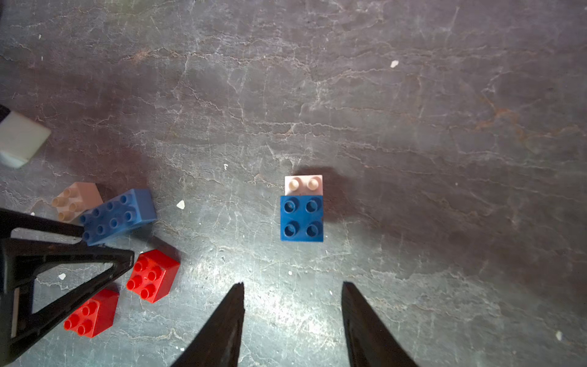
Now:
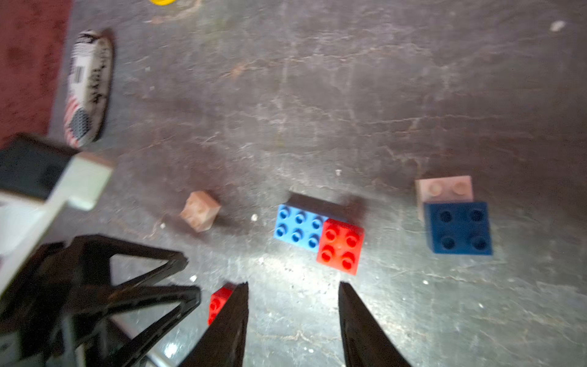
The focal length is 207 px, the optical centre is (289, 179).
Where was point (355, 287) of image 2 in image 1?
[230, 280]
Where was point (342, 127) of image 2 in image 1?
[232, 124]
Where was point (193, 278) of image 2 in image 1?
[62, 276]
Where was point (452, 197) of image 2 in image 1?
[306, 192]
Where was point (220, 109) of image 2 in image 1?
[117, 91]
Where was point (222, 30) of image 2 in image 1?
[129, 12]
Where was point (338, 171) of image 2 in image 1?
[226, 165]
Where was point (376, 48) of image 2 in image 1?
[267, 57]
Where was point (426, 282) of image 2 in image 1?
[290, 272]
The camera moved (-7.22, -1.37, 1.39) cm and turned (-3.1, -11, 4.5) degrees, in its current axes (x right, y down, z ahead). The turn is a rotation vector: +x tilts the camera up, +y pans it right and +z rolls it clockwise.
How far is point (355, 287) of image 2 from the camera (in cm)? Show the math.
In image 1: (230, 280)
Lens distortion: small, but non-square pixels can throw off triangulation
Estimated depth ≈ 19.4 cm
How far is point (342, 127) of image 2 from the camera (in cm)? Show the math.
In image 1: (232, 124)
Lens distortion: small
With the camera's turn undone = (232, 124) rotated by (3.1, 11, -4.5) degrees = (268, 117)
Parallax in x = 268 - 342 = -74 px
Pixels from centre = 268 - 289 = -21 px
Depth = (focal length · move right - pixels from centre · move ahead) / parallax = (207 · (-7.22) - (-21) · 1.39) / (-74) = (-1494.54 - (-29.19)) / (-74) = -1465.35 / (-74) = 19.8 cm
